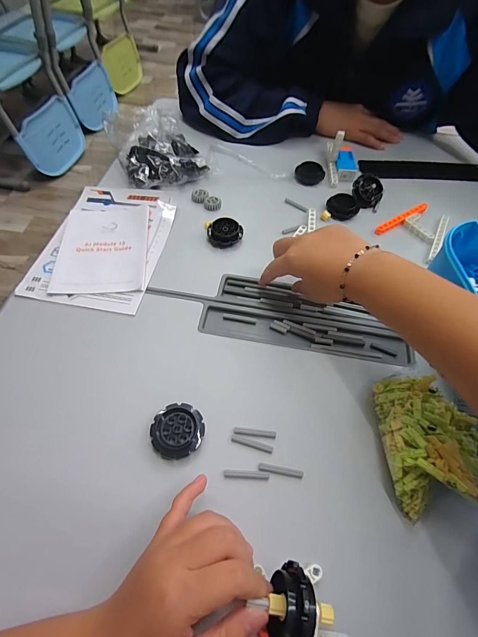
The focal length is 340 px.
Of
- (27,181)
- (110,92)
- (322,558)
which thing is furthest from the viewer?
(110,92)

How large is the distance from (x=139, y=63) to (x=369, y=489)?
2.270 metres

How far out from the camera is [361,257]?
0.994ft

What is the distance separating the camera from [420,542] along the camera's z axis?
279 millimetres

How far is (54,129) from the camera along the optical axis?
135.0 cm

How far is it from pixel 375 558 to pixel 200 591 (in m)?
0.157

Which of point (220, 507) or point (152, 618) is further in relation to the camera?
point (220, 507)

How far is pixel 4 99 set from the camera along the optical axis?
1587mm

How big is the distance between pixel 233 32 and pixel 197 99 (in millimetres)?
112

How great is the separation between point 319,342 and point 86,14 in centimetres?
181.2

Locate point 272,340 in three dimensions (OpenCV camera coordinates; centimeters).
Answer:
(3.8, 2.5, 38.5)

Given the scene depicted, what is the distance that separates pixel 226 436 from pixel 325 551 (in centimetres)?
12.2

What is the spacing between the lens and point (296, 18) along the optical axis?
0.550m

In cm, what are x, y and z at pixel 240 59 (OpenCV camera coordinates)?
(0.3, -44.5, 57.9)

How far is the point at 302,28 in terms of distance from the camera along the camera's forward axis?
55.7cm

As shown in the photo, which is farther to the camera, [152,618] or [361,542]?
[361,542]

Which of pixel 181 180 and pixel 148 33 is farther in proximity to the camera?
pixel 148 33

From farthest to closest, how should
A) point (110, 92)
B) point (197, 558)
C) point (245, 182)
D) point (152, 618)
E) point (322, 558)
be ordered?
point (110, 92) > point (245, 182) > point (322, 558) > point (197, 558) > point (152, 618)

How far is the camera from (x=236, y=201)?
507 mm

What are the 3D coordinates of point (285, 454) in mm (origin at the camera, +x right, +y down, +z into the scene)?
(43, 126, 312)

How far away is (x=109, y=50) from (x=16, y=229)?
104.8 cm

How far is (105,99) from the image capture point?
1594 millimetres

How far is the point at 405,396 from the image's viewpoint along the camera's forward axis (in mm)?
303
